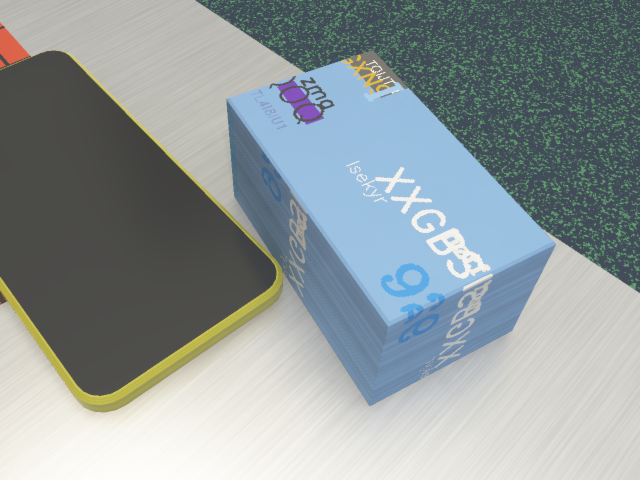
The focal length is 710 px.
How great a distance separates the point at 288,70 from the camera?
0.297 meters

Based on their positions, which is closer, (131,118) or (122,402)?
(122,402)

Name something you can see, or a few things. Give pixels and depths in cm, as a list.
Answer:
- phone [113, 239]: 22.8 cm

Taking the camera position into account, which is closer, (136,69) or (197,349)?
(197,349)

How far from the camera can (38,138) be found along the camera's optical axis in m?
0.254

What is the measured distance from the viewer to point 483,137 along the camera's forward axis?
125.2 cm

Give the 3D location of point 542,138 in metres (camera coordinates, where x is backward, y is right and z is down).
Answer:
(-1.257, 0.396, -0.181)

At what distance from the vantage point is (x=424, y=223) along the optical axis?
18.8 centimetres

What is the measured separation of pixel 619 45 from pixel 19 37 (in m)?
1.384

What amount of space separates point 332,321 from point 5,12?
0.713 ft

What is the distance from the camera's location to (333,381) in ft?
0.691

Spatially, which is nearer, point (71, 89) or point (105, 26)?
point (71, 89)

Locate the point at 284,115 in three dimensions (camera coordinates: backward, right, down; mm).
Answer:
(-212, -11, -37)

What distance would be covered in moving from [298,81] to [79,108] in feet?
0.307

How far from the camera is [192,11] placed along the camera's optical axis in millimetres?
319

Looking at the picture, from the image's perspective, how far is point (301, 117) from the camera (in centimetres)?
21.1

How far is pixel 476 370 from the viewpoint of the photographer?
0.215 meters

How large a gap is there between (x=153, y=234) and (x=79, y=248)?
2.3 cm
